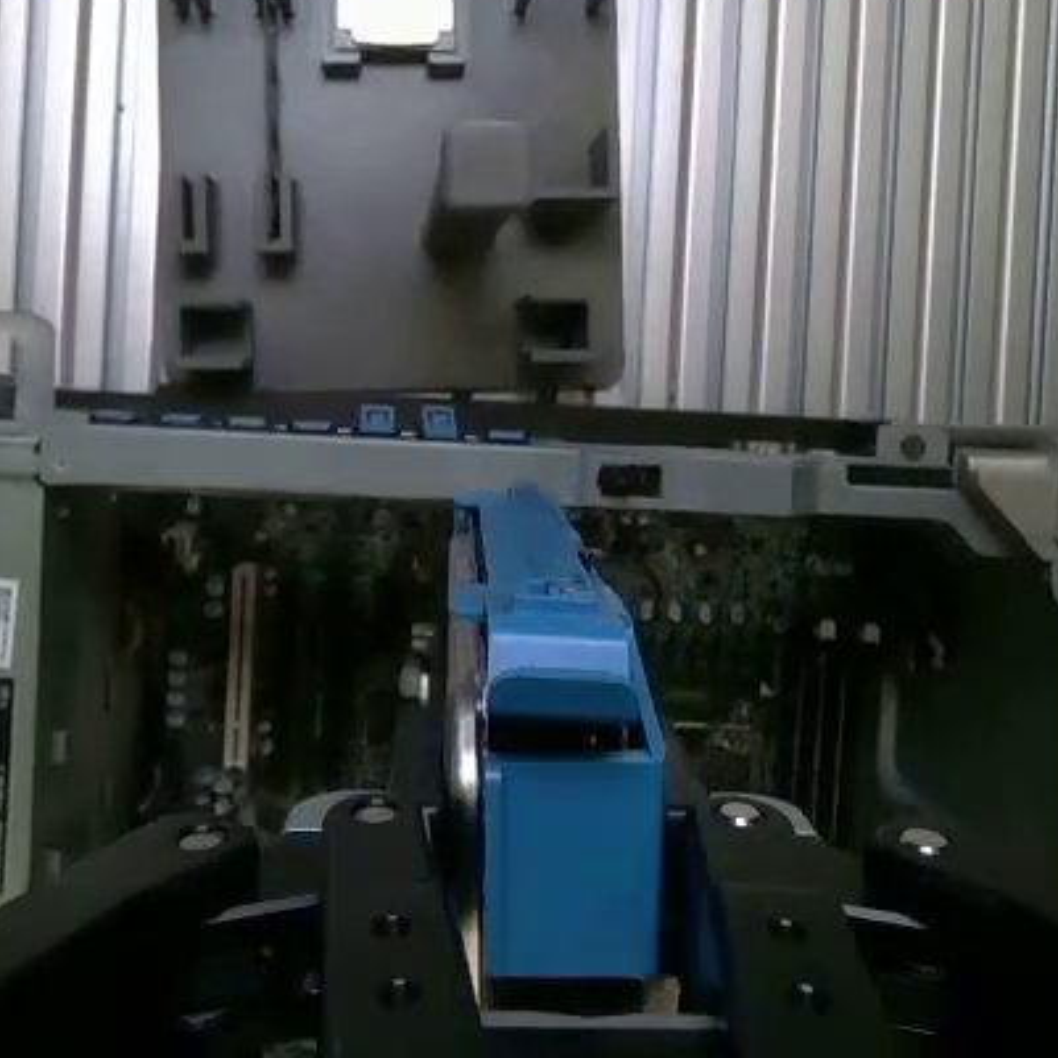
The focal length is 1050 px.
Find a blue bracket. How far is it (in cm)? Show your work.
Position in the image: (573, 753)
Edges: (486, 742), (660, 725)
Apparent size = sqrt((660 - 486)^2 + (742 - 725)^2) = 175 px
Physical size: about 2.1 cm
Depth = focal length * physical size / apparent size = 1050 * 2.1 / 175 = 12.6 cm
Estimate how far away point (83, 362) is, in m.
0.47
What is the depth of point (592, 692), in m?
0.12
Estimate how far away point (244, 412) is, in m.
0.45
